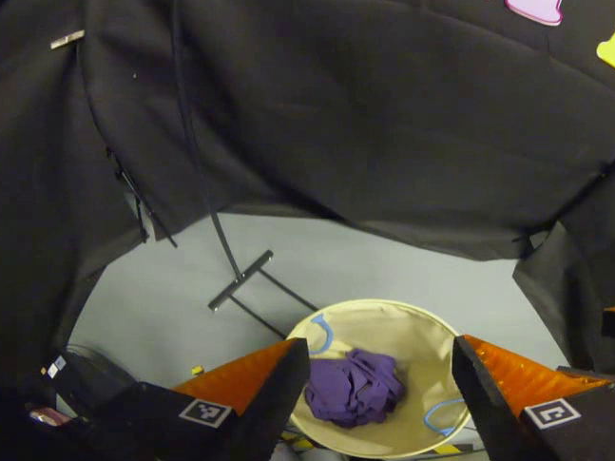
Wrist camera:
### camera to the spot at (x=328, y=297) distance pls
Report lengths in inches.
37.6 in

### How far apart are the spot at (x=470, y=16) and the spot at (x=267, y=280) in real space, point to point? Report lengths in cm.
101.9 cm

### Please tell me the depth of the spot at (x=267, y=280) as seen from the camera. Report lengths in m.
1.027 m

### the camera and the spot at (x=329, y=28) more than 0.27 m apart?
yes

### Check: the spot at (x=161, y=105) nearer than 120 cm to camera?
yes

